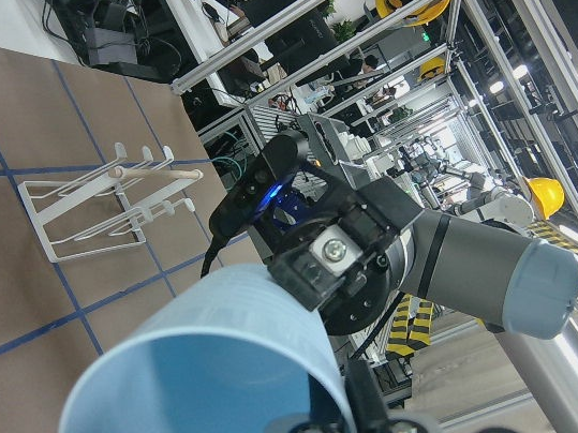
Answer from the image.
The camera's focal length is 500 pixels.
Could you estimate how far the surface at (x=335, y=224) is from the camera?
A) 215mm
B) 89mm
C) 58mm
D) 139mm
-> A
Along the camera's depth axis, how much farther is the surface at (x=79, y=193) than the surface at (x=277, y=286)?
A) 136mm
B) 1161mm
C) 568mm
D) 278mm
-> C
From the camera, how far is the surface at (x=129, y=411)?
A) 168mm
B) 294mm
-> A
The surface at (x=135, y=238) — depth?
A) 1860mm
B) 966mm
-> B
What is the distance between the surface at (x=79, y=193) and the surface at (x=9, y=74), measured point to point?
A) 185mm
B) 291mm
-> B
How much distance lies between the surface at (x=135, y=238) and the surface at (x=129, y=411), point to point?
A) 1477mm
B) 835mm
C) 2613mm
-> B
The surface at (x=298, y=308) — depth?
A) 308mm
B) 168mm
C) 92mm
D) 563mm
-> B
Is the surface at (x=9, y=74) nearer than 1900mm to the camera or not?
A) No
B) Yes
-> B
